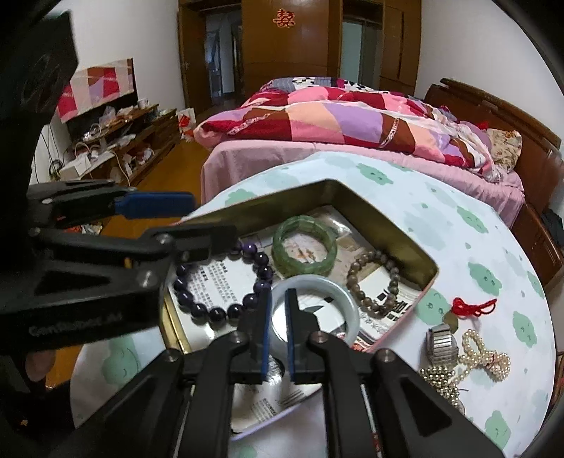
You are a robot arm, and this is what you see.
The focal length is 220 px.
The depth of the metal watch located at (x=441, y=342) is 11.4 cm.
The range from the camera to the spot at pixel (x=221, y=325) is 14.7 cm.
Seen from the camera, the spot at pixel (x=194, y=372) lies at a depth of 6.5 cm.
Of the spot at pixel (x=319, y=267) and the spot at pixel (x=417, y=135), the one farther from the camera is the spot at pixel (x=417, y=135).
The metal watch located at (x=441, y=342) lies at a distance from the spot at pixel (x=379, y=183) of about 24.7 cm.
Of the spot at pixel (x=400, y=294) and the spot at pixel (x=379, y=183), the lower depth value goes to the spot at pixel (x=400, y=294).
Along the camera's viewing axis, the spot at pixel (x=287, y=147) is 74.4 cm out.
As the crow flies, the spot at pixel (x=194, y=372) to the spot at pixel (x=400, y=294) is 17.7 cm.
